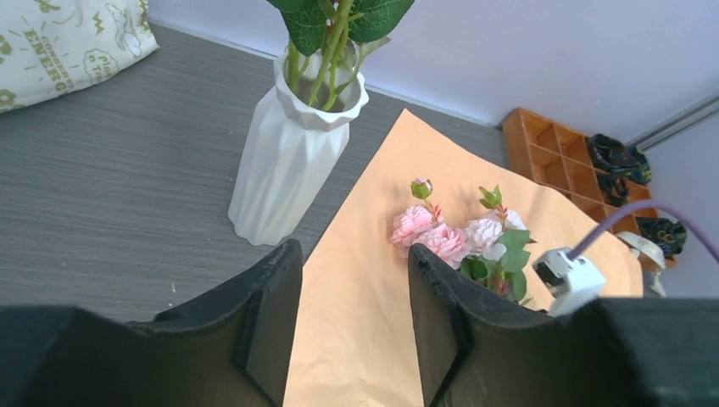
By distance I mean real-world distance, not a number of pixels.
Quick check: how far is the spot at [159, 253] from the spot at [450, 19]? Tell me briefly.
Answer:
Roughly 0.506m.
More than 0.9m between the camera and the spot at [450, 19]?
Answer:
No
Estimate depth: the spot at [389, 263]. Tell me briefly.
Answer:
Depth: 0.495m.
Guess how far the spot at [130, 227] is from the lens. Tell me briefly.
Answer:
Close to 0.386m.
